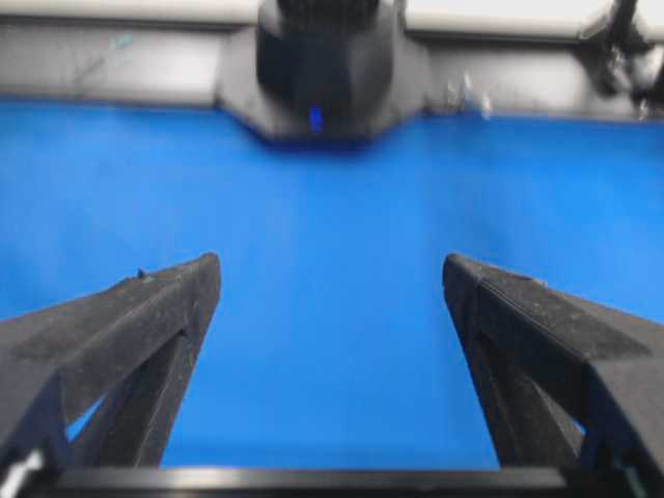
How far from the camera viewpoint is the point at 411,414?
387mm

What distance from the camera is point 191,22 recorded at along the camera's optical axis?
0.689 m

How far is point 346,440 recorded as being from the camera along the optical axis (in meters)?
0.374

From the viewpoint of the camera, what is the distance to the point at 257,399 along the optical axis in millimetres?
389

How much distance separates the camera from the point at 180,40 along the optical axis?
669mm

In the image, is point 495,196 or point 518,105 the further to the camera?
point 518,105

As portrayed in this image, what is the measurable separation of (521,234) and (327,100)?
191 millimetres

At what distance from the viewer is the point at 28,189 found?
1.656 ft

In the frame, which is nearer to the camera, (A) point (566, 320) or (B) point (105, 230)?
(A) point (566, 320)

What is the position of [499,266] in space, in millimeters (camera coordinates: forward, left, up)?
(470, -128, -15)

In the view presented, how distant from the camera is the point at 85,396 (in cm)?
9.6

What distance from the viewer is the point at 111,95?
0.571 metres

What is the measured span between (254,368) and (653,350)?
32.7cm

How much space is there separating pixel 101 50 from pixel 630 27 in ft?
1.795

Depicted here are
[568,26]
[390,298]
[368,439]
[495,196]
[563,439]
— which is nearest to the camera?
[563,439]

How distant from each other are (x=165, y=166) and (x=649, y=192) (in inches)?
15.40

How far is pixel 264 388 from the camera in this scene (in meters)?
0.395

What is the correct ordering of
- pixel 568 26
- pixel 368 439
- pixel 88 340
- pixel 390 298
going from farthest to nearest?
1. pixel 568 26
2. pixel 390 298
3. pixel 368 439
4. pixel 88 340

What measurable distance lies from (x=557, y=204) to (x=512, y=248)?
6.7cm

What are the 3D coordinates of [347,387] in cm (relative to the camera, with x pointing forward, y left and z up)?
(39.8, -1.6, -8.6)

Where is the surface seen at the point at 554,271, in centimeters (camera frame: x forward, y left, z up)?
(46.9, -16.7, -1.9)
